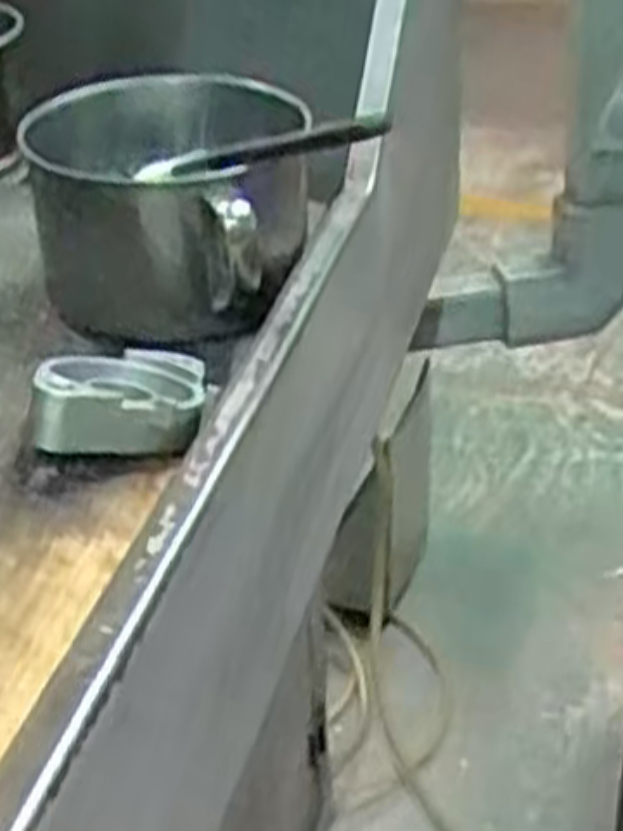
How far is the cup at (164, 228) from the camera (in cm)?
62.0
